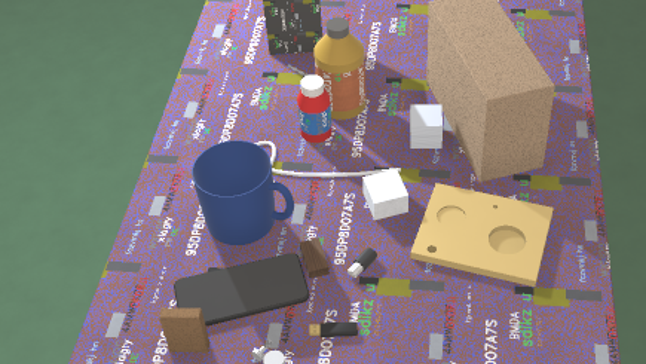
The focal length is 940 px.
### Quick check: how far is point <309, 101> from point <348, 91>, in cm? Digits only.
6.8

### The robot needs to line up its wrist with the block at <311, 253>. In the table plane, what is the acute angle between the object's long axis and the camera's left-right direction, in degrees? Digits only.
75

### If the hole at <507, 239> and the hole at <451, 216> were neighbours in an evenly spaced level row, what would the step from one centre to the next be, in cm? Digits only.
7.6

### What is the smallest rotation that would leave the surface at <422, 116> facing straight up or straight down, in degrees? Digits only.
0

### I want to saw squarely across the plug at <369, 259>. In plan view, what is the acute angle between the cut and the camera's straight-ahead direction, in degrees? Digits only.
51

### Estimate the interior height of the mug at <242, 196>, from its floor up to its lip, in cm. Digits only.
8.9

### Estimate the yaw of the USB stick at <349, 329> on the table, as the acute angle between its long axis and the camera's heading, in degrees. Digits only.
85

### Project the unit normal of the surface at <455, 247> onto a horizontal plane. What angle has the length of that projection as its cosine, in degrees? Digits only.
90

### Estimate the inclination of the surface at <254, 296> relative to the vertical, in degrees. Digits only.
90

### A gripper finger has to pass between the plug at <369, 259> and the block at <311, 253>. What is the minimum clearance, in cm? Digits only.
2.2

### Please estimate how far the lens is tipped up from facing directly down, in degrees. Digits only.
44

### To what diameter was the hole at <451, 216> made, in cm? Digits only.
3.6

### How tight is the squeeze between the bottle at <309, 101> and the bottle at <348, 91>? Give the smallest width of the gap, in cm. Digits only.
1.1

